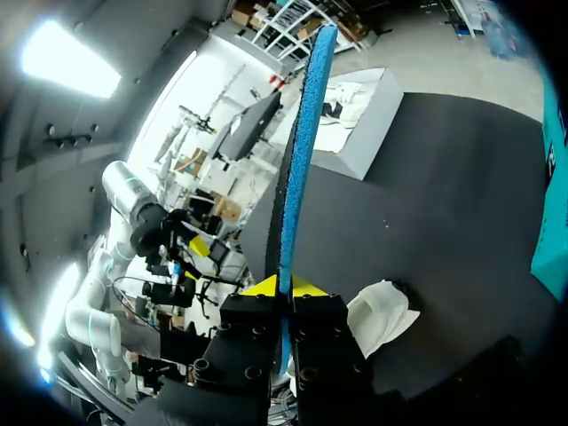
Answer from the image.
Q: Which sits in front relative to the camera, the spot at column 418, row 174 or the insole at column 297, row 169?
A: The insole at column 297, row 169
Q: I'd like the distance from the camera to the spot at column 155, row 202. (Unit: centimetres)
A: Approx. 36.1 centimetres
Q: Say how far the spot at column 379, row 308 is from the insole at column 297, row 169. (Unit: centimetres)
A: Approx. 18.3 centimetres
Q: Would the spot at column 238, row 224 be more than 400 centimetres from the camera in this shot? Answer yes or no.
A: No
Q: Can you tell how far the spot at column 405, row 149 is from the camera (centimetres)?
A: Approx. 32.5 centimetres
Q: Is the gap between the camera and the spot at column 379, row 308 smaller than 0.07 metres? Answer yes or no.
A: No
